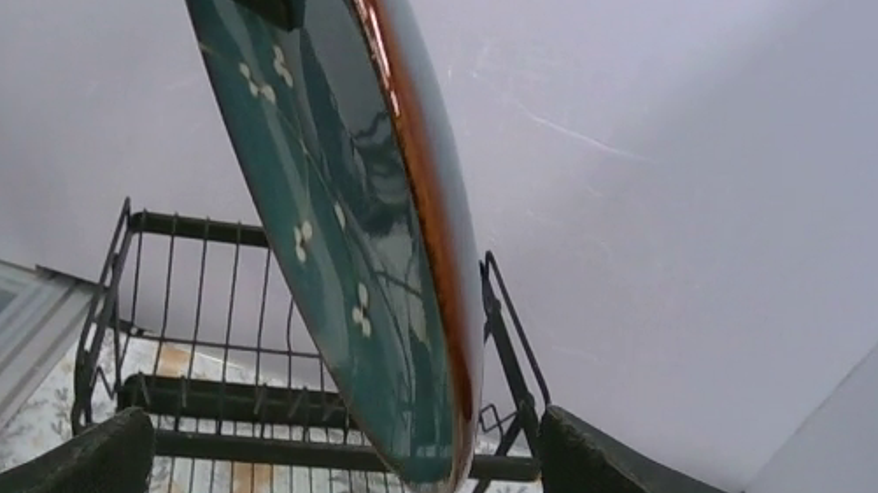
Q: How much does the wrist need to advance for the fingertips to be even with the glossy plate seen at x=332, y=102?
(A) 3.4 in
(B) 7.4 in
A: (A) 3.4 in
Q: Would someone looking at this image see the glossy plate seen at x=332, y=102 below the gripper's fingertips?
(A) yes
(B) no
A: (B) no
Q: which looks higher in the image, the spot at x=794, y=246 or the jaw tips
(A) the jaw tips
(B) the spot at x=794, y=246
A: (B) the spot at x=794, y=246
